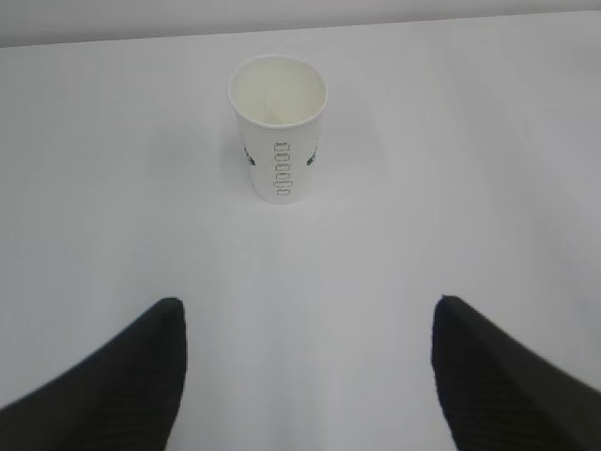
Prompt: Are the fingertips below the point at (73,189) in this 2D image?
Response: yes

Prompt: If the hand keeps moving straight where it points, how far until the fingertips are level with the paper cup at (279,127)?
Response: ~249 mm

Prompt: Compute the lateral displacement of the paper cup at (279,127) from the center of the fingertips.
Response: 20 mm to the left

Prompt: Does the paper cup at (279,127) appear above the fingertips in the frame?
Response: yes

